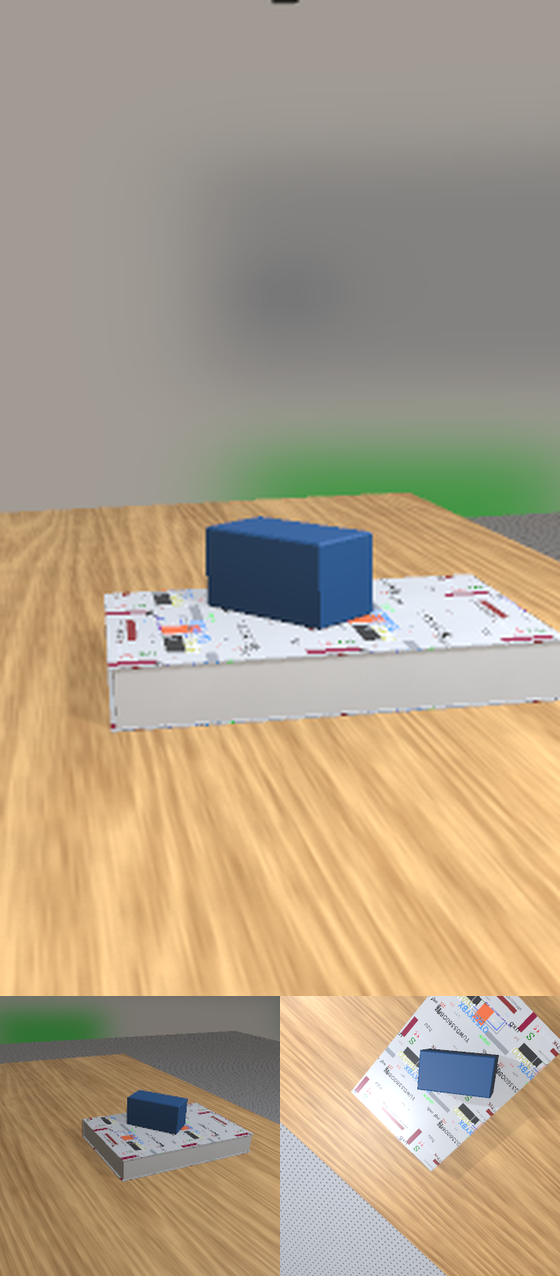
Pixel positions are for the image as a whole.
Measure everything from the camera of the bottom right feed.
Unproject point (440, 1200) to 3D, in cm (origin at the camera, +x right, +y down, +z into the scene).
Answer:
(2.7, 8.4, 45.7)

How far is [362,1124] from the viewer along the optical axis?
459mm

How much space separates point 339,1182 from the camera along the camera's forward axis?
1.404 metres

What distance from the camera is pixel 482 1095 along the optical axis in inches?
13.36

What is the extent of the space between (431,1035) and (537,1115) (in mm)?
147

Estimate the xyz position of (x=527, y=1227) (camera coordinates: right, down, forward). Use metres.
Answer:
(0.134, 0.115, 0.434)

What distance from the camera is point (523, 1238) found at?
43.9cm

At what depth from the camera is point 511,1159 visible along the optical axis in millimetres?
417

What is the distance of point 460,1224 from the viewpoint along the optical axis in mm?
458

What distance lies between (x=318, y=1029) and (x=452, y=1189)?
26.1 cm

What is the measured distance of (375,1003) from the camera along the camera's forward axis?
0.413m

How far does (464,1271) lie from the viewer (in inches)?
18.75

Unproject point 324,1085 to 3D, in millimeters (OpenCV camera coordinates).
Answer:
(-124, -65, 459)

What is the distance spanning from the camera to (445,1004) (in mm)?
366
